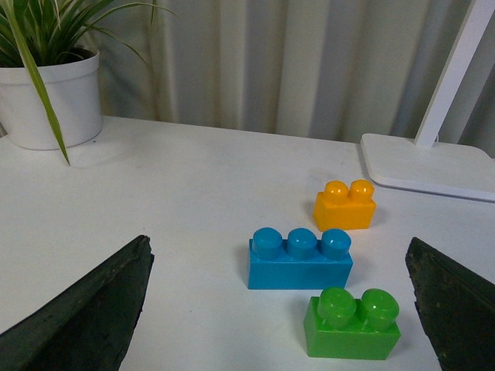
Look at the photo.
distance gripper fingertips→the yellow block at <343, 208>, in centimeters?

Around 27.2 centimeters.

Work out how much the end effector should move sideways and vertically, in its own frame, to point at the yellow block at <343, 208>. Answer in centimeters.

10.0 centimeters to the right / 12.9 centimeters down.

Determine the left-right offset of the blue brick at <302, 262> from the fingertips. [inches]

1.6 inches to the right.

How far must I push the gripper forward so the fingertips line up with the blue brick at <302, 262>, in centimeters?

Around 13.0 centimeters.

